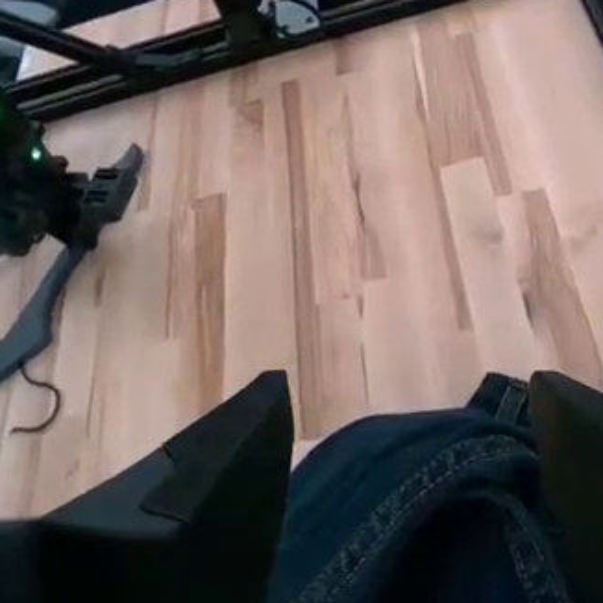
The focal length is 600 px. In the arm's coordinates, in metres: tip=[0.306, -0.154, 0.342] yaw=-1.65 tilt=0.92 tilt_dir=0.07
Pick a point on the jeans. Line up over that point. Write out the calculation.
Jeans: pixel (413, 500)
Where the gripper would land: (454, 513)
Gap right in the picture ≈ -0.012 m
Gap up in the picture ≈ 0.004 m
Picture right, in the arm's axes = (cos(yaw), sin(yaw)) = (cos(-1.65), sin(-1.65)) = (-0.079, -0.997)
Picture up, in the arm's axes = (-sin(yaw), cos(yaw)) = (0.997, -0.079)
Move = gap right * picture right + gap up * picture up = -0.012 * (-0.079, -0.997) + 0.004 * (0.997, -0.079) = (0.005, 0.012) m
Target = tip + move = (0.306, -0.154) + (0.005, 0.012) = (0.311, -0.142) m
Distance to move = sqrt(0.005^2 + 0.012^2) = 0.013 m
Lined up to begin with (within 0.02 m)? 0.013 < 0.02, so yes
